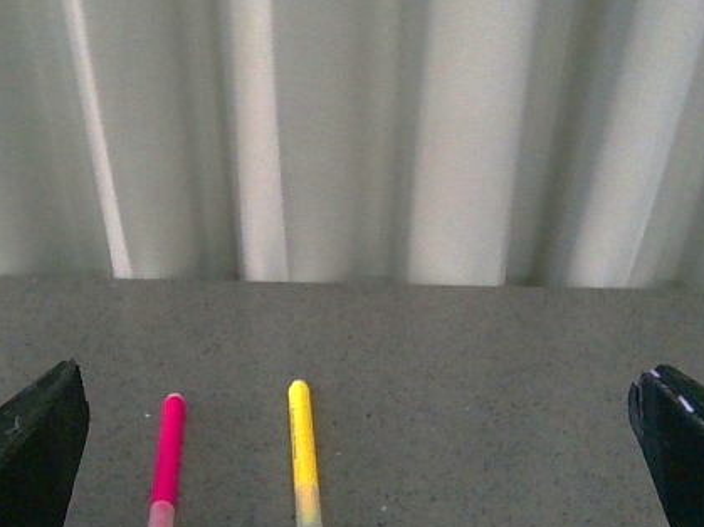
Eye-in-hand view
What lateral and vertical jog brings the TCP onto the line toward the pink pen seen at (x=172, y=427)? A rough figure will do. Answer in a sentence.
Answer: 10cm left and 28cm down should do it.
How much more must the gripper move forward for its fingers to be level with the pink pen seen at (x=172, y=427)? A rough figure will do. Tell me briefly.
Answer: Approx. 26cm.
